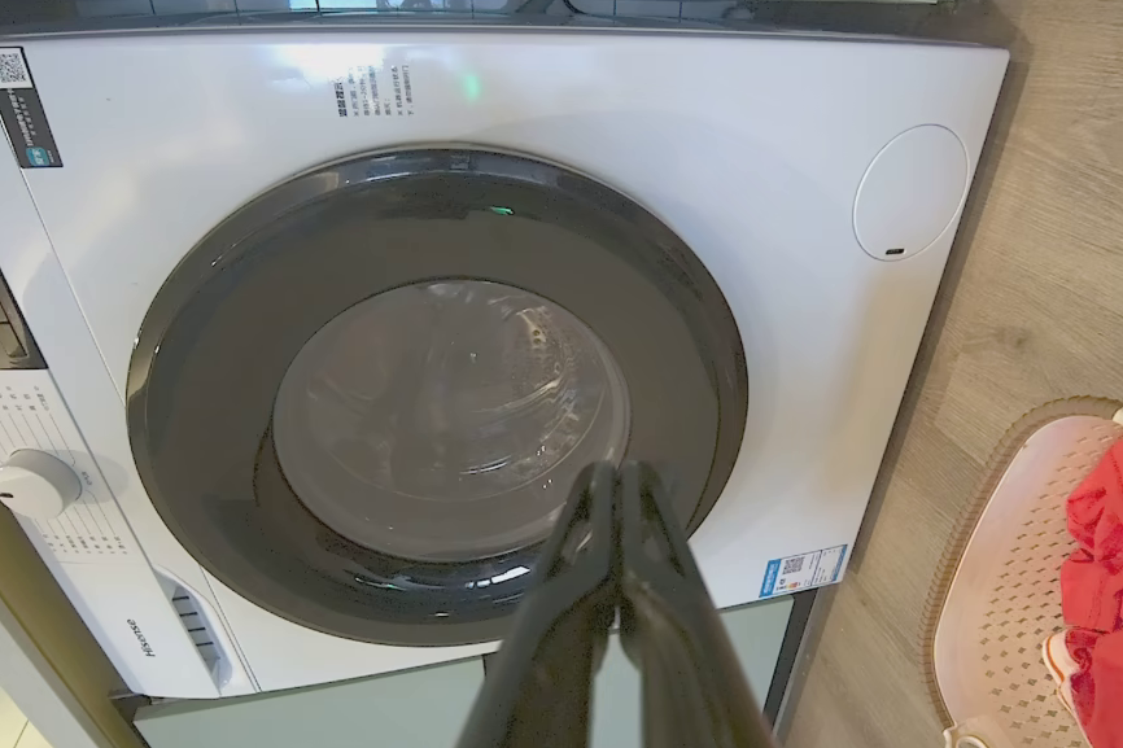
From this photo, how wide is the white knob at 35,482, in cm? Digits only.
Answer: 5.4
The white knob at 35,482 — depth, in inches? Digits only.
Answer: 19.0
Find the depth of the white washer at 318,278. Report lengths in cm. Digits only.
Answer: 44.7
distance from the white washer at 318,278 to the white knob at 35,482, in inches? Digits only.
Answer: 11.2
